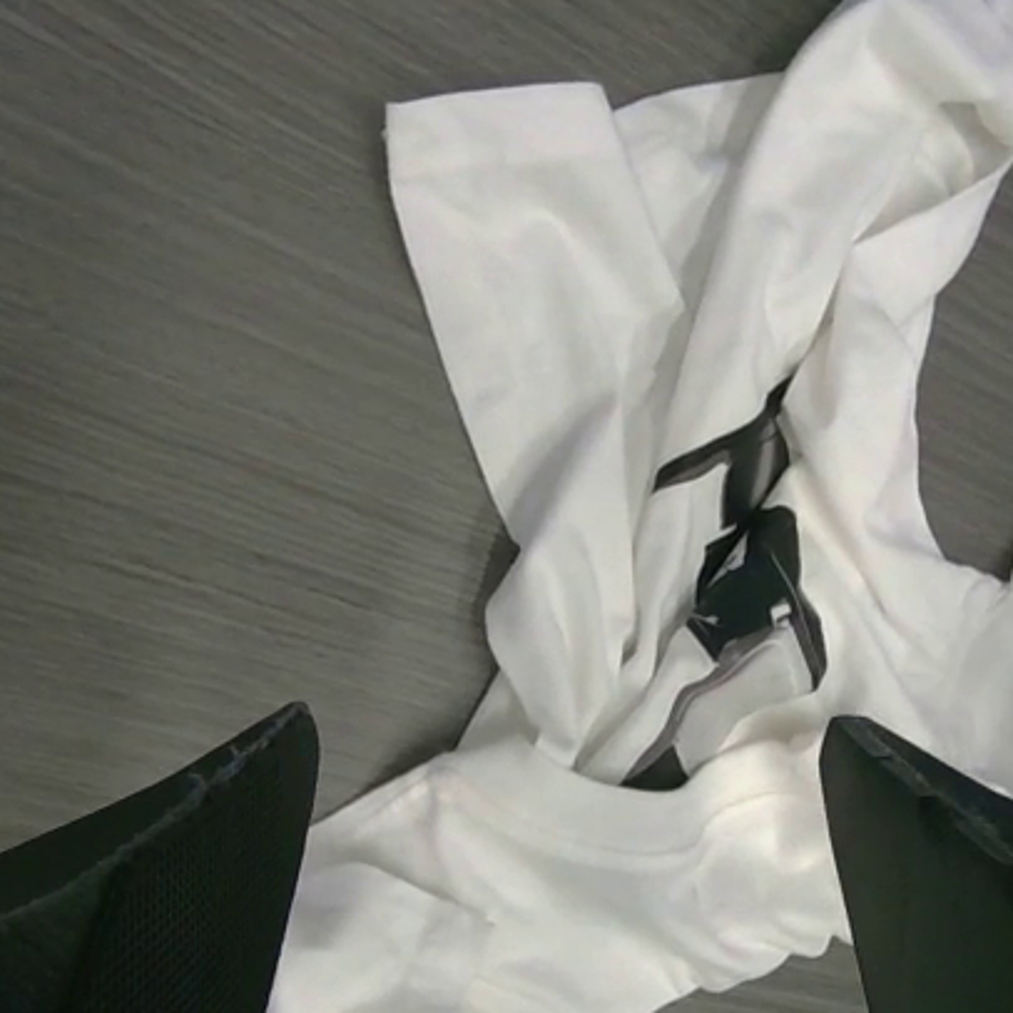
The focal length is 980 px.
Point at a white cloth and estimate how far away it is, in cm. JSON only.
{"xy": [728, 583], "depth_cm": 37.2}
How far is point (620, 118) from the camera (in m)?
0.357
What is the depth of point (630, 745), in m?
0.353
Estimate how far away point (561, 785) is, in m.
0.331
